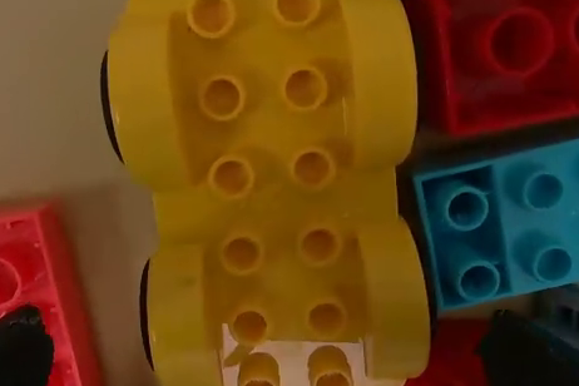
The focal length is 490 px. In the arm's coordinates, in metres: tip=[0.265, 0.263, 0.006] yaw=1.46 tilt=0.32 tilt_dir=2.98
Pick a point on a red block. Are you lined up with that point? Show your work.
Red block: at (530, 38)
Spot straight below the gripper: (263, 319)
Error right in the image ≈ 0.054 m
Error up in the image ≈ 0.057 m
Image right, in the arm's axes = (cos(yaw), sin(yaw)) = (cos(1.46), sin(1.46)) = (0.111, 0.994)
Image up, in the arm's axes = (-sin(yaw), cos(yaw)) = (-0.994, 0.111)
Move = error right · image right + error up · image up = 0.054 · (0.111, 0.994) + 0.057 · (-0.994, 0.111) = (-0.051, 0.060) m
New position = tip + move = (0.265, 0.263) + (-0.051, 0.060) = (0.214, 0.323) m
Distance to move = √((-0.051)² + 0.060²) = 0.079 m
Lined up (within 0.02 m)? 0.079 ≥ 0.02, so no
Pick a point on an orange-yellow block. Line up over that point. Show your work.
Orange-yellow block: at (263, 88)
Spot straight below the gripper: (263, 319)
Error right in the image ≈ 0.001 m
Error up in the image ≈ 0.048 m
Image right, in the arm's axes = (cos(yaw), sin(yaw)) = (cos(1.46), sin(1.46)) = (0.111, 0.994)
Image up, in the arm's axes = (-sin(yaw), cos(yaw)) = (-0.994, 0.111)
Move = error right · image right + error up · image up = 0.001 · (0.111, 0.994) + 0.048 · (-0.994, 0.111) = (-0.048, 0.006) m
New position = tip + move = (0.265, 0.263) + (-0.048, 0.006) = (0.217, 0.269) m
Distance to move = √((-0.048)² + 0.006²) = 0.048 m
Lined up before the move (within 0.02 m)? 0.048 ≥ 0.02, so no
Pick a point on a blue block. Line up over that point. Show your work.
Blue block: at (544, 217)
Spot straight below the gripper: (263, 319)
Error right in the image ≈ 0.061 m
Error up in the image ≈ 0.020 m
Image right, in the arm's axes = (cos(yaw), sin(yaw)) = (cos(1.46), sin(1.46)) = (0.111, 0.994)
Image up, in the arm's axes = (-sin(yaw), cos(yaw)) = (-0.994, 0.111)
Move = error right · image right + error up · image up = 0.061 · (0.111, 0.994) + 0.020 · (-0.994, 0.111) = (-0.013, 0.063) m
New position = tip + move = (0.265, 0.263) + (-0.013, 0.063) = (0.252, 0.326) m
Distance to move = √((-0.013)² + 0.063²) = 0.064 m
Lined up before the move (within 0.02 m)? 0.064 ≥ 0.02, so no
